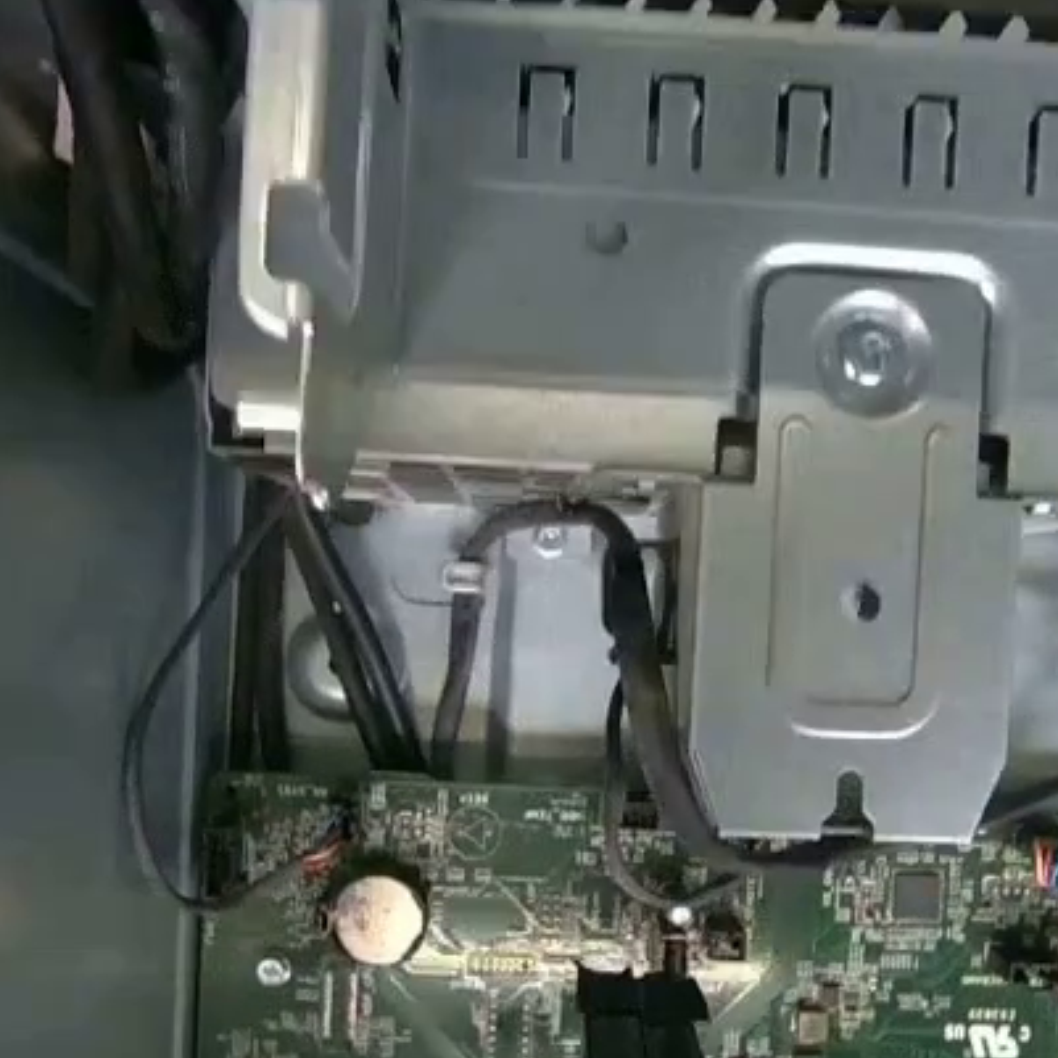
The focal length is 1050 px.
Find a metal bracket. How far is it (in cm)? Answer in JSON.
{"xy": [853, 600], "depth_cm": 15.8}
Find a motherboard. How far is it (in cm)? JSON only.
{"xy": [906, 969], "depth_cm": 24.5}
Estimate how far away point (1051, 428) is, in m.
0.160
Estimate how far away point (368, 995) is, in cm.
23.9
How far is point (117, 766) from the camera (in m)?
0.191
